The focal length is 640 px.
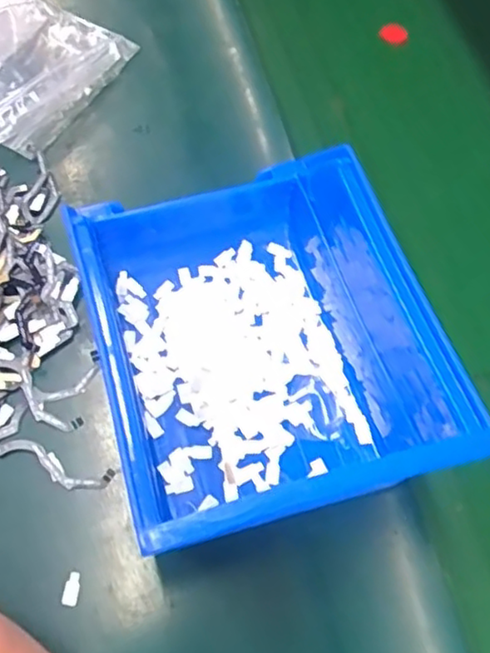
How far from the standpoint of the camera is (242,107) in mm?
336

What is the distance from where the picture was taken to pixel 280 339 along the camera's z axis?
0.277 meters

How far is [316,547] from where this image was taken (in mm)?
244

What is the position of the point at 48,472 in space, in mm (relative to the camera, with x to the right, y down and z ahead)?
(-77, 56, 249)

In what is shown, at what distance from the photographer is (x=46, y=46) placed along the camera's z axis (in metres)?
0.339

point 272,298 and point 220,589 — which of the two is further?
point 272,298

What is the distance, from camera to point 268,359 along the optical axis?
27.3 cm

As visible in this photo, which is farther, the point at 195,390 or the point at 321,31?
the point at 321,31

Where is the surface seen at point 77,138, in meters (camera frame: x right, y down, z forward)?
(-0.088, -0.100, 0.325)

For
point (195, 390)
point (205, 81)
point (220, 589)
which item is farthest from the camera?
point (205, 81)

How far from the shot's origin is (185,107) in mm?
339

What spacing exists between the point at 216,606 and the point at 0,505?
0.290 feet

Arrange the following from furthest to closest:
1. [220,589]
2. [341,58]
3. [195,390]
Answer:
1. [341,58]
2. [195,390]
3. [220,589]

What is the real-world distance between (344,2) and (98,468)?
336 millimetres

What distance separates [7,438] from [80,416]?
29 mm

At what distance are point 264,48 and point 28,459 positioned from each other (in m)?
0.263

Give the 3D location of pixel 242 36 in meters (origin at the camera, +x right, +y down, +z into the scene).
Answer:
(-0.001, -0.171, 0.363)

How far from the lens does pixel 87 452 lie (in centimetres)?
25.3

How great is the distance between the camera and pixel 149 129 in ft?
1.091

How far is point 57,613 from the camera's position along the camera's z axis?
9.10 inches

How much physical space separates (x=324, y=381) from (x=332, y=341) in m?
0.019

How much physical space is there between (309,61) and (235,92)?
6.6 cm

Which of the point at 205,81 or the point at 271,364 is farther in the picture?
the point at 205,81
